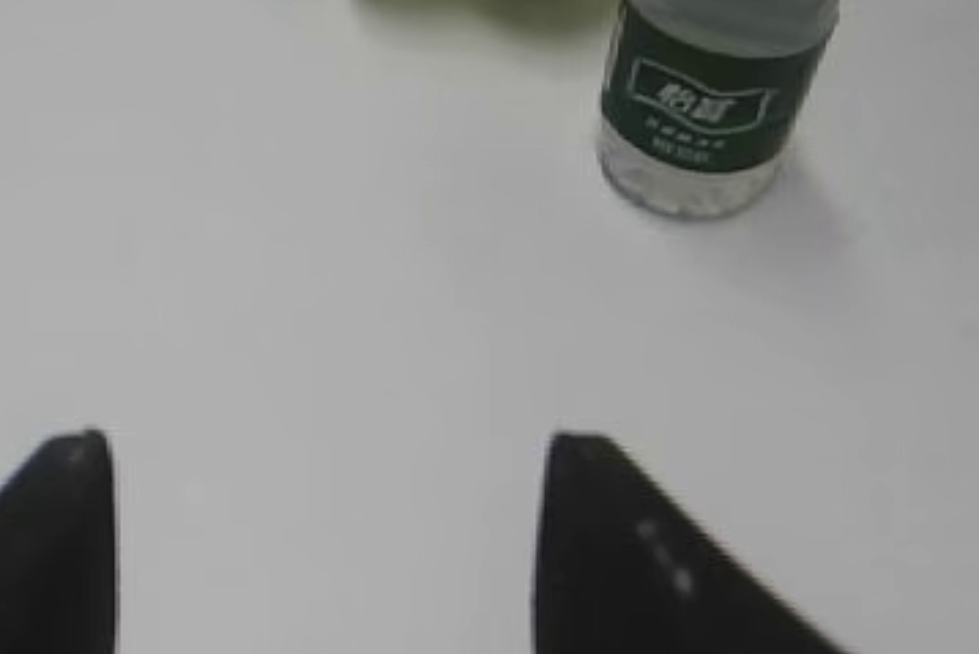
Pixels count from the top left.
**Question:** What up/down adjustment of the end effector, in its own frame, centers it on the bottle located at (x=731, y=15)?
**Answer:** down by 2.7 centimeters

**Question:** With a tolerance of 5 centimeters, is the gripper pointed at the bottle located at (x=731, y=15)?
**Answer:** nope

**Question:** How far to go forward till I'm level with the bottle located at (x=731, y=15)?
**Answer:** 28.8 centimeters

